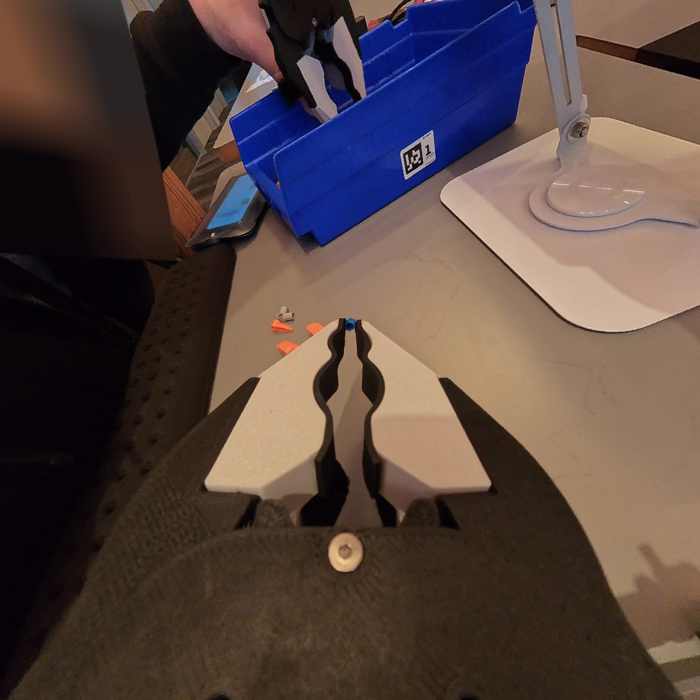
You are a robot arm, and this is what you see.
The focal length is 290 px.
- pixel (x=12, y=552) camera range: 0.19 m
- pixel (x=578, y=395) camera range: 0.16 m
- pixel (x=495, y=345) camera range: 0.20 m
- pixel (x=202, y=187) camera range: 2.99 m
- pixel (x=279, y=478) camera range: 0.06 m
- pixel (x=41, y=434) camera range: 0.21 m
